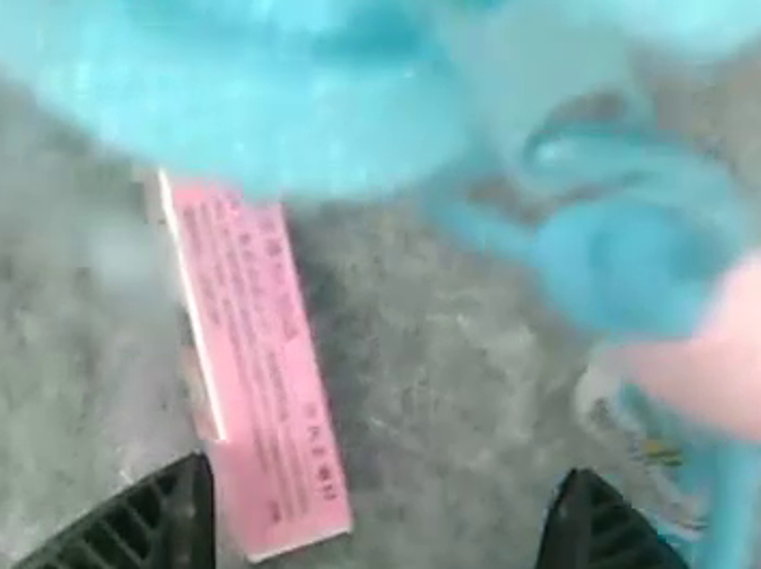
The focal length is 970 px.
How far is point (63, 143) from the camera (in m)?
0.140
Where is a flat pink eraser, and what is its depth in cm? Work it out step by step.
Location: (255, 371)
Opposite edges: (187, 372), (311, 344)
Size in the image = √((311 − 187)² + (372 − 344)²) = 127 px
Real size ≈ 1.8 cm
Distance = focal length × real size / size in the image = 970 × 1.8 / 127 = 13.7 cm
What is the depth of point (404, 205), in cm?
14.9
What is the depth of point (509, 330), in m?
0.152
